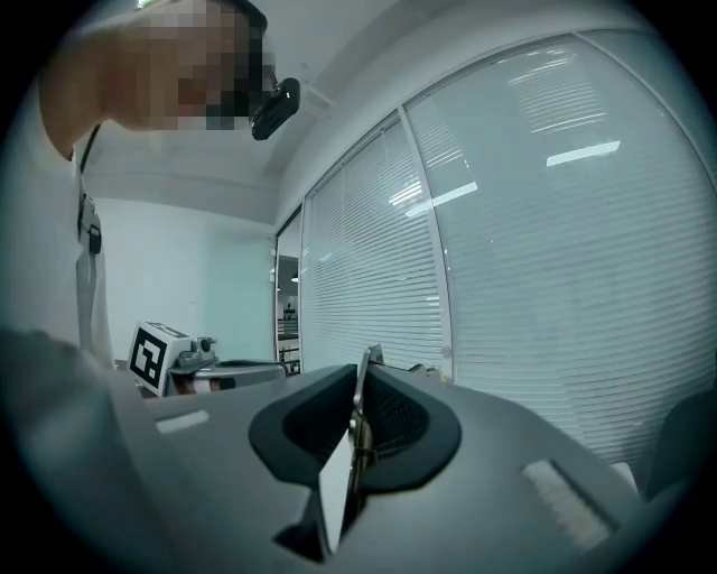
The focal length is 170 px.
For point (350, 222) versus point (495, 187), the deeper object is point (350, 222).
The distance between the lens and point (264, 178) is 85.0 inches.
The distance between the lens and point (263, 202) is 83.0 inches.
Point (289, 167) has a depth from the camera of 81.3 inches.
